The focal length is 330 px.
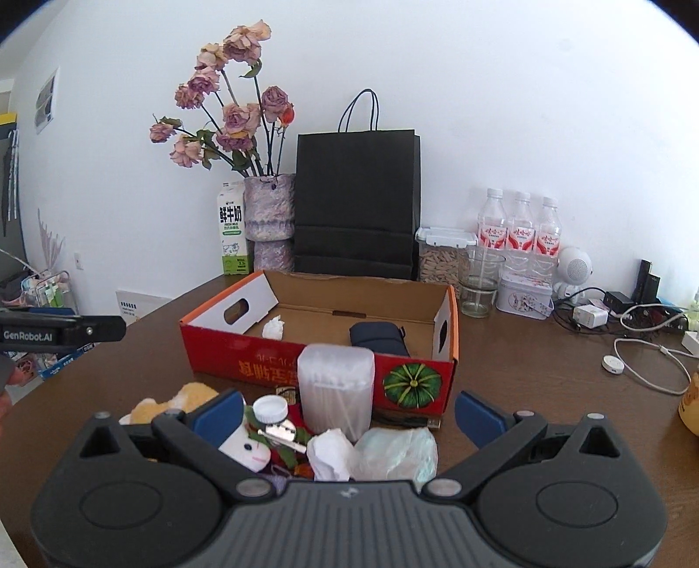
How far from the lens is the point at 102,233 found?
1087 millimetres

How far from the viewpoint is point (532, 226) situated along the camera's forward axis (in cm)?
58.0

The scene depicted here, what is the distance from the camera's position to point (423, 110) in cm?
59.3

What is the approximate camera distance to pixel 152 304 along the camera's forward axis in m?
1.107

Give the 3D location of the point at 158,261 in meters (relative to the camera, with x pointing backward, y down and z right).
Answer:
(-1.019, -0.195, -0.695)

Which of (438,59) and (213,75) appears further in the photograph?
(438,59)

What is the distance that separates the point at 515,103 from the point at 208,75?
0.625 metres

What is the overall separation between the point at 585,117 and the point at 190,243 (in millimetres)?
1142

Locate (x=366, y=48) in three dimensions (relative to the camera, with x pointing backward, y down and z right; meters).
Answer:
(-0.562, -0.618, 0.038)

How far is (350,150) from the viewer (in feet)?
1.915

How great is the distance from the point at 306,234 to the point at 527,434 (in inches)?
25.70

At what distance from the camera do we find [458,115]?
575 millimetres

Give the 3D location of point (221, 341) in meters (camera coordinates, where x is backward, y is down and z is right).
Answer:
(-0.358, 0.030, -0.150)

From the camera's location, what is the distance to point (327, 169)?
612 millimetres

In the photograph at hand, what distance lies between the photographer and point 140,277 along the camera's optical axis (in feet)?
3.568

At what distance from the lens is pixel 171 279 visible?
102.3cm

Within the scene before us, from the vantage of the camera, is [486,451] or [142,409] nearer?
[486,451]

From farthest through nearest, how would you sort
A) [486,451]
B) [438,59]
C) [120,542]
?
[438,59] → [486,451] → [120,542]

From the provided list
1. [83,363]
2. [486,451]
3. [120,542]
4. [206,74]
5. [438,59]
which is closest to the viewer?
[120,542]

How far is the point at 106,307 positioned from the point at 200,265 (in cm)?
78.7

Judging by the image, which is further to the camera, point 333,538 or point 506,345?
point 506,345

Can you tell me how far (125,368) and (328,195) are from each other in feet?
1.621

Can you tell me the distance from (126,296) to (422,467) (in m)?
1.403
